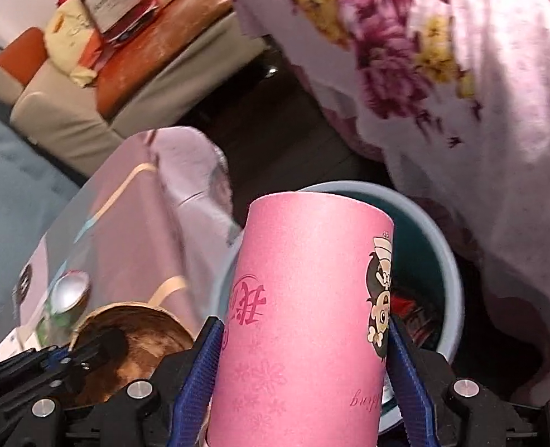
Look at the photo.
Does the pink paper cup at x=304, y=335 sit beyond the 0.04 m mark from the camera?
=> yes
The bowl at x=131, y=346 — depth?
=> 0.214 m
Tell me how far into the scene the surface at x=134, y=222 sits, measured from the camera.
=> 0.384 m
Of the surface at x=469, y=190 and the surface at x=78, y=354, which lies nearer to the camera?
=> the surface at x=78, y=354
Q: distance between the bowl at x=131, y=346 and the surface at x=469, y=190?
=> 0.305 m
